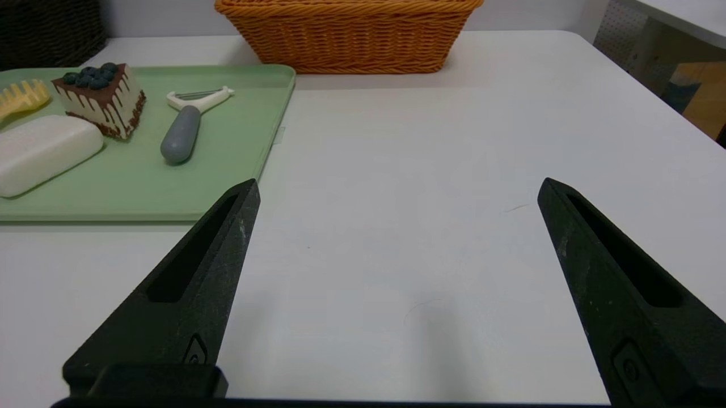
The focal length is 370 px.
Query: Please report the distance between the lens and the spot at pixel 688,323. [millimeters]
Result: It's roughly 68 millimeters from the lens.
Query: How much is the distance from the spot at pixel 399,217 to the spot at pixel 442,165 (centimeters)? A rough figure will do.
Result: Just about 7 centimeters.
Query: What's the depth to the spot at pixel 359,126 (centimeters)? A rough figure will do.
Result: The depth is 36 centimeters.
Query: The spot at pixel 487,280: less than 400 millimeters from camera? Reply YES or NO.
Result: YES
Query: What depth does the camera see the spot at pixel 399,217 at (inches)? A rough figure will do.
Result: Roughly 10 inches.
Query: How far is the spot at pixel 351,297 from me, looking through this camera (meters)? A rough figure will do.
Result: Its depth is about 0.22 meters.
